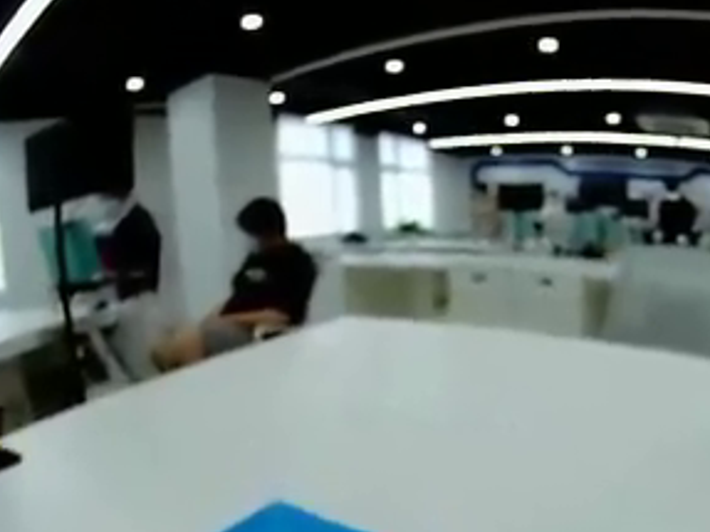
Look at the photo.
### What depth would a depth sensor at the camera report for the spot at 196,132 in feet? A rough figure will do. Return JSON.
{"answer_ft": 13}

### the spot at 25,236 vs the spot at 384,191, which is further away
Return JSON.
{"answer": "spot at 384,191"}

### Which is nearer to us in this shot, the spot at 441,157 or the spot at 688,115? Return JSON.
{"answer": "spot at 688,115"}

